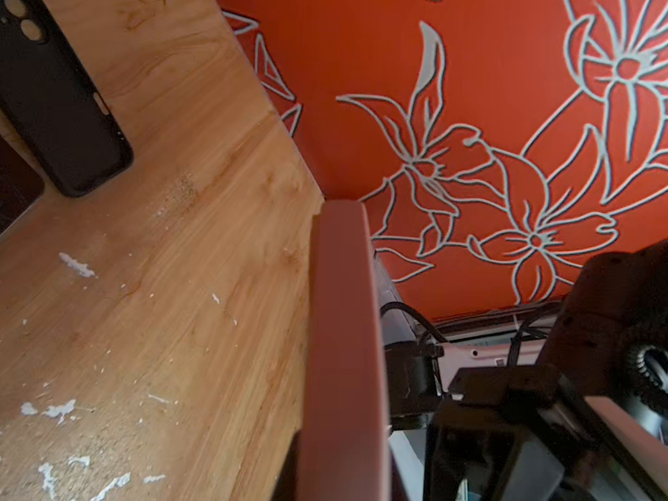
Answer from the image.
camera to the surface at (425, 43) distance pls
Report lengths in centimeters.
59.6
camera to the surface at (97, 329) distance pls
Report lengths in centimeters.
32.0
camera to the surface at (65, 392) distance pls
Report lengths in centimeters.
29.2
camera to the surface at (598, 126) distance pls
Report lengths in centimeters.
61.4
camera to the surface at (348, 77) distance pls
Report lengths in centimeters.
64.9
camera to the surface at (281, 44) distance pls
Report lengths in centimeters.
64.1
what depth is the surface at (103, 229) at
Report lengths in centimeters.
33.8
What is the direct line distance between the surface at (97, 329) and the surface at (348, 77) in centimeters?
49.0
